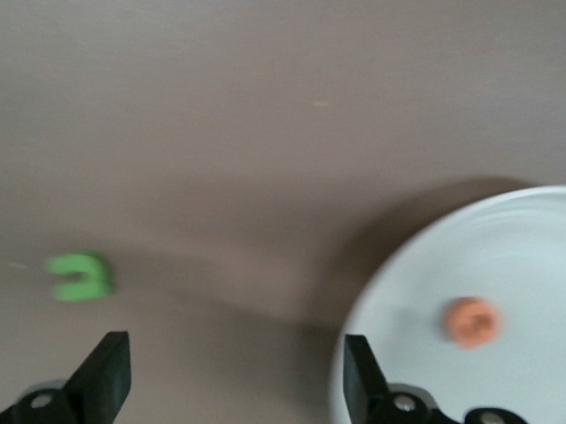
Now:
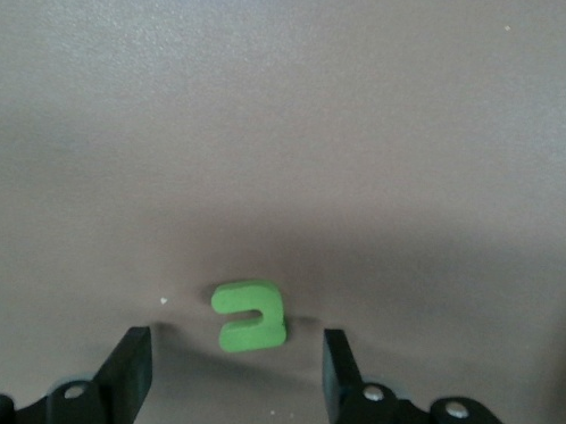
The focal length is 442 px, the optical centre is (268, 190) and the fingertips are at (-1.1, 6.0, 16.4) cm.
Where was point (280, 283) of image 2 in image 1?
[103, 253]
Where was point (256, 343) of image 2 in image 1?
[83, 295]
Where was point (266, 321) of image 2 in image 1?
[89, 280]
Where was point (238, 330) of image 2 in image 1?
[66, 286]
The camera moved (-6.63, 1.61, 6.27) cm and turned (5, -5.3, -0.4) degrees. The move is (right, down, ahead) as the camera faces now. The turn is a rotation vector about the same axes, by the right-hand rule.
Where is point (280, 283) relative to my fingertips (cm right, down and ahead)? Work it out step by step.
Same point in image 1: (103, 253)
Lens distortion: small
Without the rotation = (103, 253) rotated by (-5, 5.3, 0.4) degrees = (145, 289)
Disparity in x = 145 − 280 = -135 px
Pixels from centre = 145 − 268 = -123 px
Depth = (focal length × move right − pixels from centre × move ahead) ÷ disparity = (442 × (-6.63) − (-123) × 6.27) ÷ (-135) = (-2930.46 − (-771.21)) ÷ (-135) = -2159.25 ÷ (-135) = 16.0 cm
Right of the camera = (x − centre x) × depth ÷ focal length = (280 − 268) × 16.0 ÷ 442 = 0.4 cm
Down from the camera = (y − centre y) × depth ÷ focal length = (283 − 190) × 16.0 ÷ 442 = 3.4 cm
From the fingertips = (right, down, depth) − fingertips = (0.4, 3.4, 16.0) − (-1.1, 6.0, 16.4) = (1.5, -2.6, -0.4) cm
Would closing now pinch that exact spot? no
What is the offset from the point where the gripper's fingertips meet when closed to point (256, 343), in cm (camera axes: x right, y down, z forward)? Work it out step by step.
Same point in image 1: (83, 295)
Lens distortion: small
Without the rotation = (83, 295) rotated by (-5, 5.3, 0.4) degrees = (125, 331)
Disparity in x = 125 − 256 = -131 px
Pixels from centre = 125 − 268 = -143 px
Depth = (focal length × move right − pixels from centre × move ahead) ÷ disparity = (442 × (-6.63) − (-143) × 6.27) ÷ (-131) = (-2930.46 − (-896.61)) ÷ (-131) = -2033.85 ÷ (-131) = 15.5 cm
Right of the camera = (x − centre x) × depth ÷ focal length = (256 − 268) × 15.5 ÷ 442 = -0.4 cm
Down from the camera = (y − centre y) × depth ÷ focal length = (343 − 190) × 15.5 ÷ 442 = 5.4 cm
From the fingertips = (right, down, depth) − fingertips = (-0.4, 5.4, 15.5) − (-1.1, 6.0, 16.4) = (0.7, -0.6, -0.9) cm
Would closing now pinch that exact spot? yes
